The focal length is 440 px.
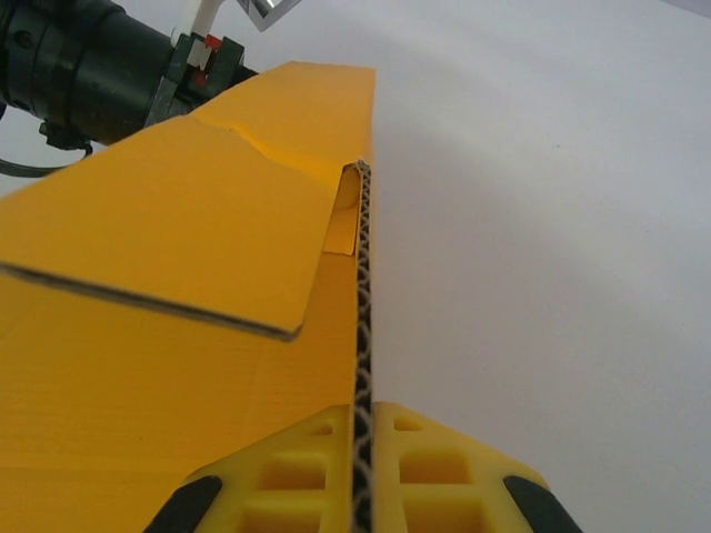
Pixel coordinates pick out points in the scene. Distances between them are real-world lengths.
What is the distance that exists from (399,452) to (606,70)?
36.3 cm

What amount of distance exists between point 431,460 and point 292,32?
1.241ft

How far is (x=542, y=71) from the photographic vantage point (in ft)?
1.078

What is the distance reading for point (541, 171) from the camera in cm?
28.0

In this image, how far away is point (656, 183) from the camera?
27.2cm

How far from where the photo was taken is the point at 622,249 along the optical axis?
0.249 metres

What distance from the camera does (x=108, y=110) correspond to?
0.167m

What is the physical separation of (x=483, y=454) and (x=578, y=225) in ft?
0.741

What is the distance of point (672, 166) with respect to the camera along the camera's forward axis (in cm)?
27.8

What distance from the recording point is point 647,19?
358mm

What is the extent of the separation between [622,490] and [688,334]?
0.294ft

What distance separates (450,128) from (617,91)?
0.427ft

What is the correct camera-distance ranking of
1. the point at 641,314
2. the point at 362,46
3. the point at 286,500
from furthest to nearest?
the point at 362,46, the point at 641,314, the point at 286,500

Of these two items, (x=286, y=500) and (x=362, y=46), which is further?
(x=362, y=46)

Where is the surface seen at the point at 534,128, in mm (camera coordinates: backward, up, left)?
(-300, 96, -123)

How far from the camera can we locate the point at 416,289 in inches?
9.52

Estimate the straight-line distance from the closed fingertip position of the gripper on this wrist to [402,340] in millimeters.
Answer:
136

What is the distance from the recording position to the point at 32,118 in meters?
0.315

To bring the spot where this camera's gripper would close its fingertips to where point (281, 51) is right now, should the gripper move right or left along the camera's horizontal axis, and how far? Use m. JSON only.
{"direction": "left", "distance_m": 0.063}

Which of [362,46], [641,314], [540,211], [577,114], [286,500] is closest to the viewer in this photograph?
[286,500]

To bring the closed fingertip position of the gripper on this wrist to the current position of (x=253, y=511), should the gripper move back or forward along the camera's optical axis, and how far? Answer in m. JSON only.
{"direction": "back", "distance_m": 0.036}

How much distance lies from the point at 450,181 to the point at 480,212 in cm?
3.0

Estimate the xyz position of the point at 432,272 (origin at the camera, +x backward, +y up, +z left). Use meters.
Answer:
(-0.247, -0.004, -0.042)

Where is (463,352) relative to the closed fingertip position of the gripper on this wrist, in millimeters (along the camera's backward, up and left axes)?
(-129, -9, -53)

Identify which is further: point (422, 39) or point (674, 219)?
point (422, 39)

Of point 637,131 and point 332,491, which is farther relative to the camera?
point 637,131

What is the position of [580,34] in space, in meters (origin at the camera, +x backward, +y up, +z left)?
(-0.350, 0.188, -0.181)
